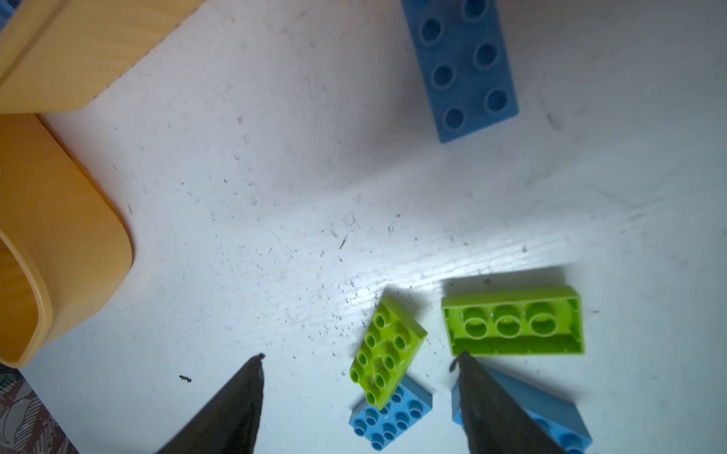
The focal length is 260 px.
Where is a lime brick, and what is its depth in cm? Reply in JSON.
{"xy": [387, 350], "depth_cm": 15.6}
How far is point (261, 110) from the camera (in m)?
0.153
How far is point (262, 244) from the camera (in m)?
0.182
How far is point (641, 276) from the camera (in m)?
0.121
